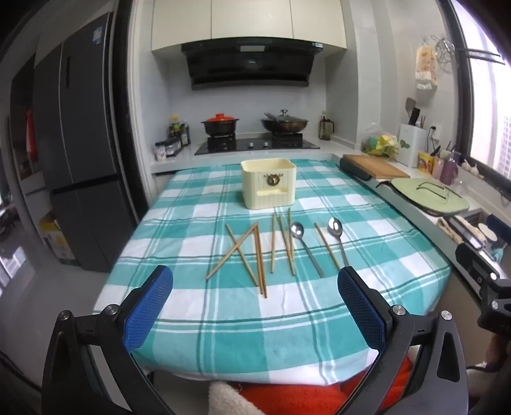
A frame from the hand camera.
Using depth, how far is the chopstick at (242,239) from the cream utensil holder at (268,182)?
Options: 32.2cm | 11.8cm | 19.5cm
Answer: 19.5cm
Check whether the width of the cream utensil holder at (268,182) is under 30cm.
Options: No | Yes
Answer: Yes
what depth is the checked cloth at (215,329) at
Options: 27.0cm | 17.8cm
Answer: 27.0cm
